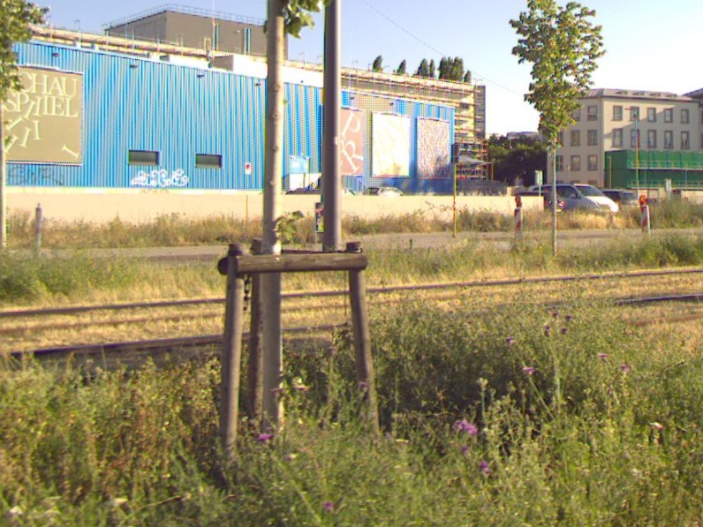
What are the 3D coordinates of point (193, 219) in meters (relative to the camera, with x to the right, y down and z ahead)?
(-4.74, -1.34, 27.04)

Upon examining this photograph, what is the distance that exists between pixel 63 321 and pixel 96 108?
122 feet

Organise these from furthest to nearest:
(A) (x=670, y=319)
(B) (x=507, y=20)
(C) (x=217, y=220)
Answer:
(C) (x=217, y=220)
(B) (x=507, y=20)
(A) (x=670, y=319)

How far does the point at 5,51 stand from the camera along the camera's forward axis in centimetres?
1431

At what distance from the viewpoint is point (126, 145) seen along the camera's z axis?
46555mm

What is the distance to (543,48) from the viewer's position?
59.7ft

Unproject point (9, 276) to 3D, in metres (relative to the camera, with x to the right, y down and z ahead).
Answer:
(-4.47, 0.13, 12.04)

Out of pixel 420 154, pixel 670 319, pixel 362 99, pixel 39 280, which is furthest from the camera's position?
pixel 420 154

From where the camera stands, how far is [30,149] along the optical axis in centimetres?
4229

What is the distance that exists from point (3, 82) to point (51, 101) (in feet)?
101

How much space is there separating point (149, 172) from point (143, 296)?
3648cm

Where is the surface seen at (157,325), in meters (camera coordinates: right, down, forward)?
(-2.10, 0.63, 9.92)

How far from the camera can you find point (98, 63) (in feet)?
147

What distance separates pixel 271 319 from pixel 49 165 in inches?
1424

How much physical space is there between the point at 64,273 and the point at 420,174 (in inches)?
2155

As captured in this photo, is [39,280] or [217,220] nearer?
[39,280]

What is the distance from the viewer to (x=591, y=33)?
19030 mm

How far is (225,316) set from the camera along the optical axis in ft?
34.0

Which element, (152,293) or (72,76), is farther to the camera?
(72,76)

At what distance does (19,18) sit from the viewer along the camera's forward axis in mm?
14182

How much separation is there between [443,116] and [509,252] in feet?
168

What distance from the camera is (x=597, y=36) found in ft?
62.2

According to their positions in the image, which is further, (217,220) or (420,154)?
(420,154)
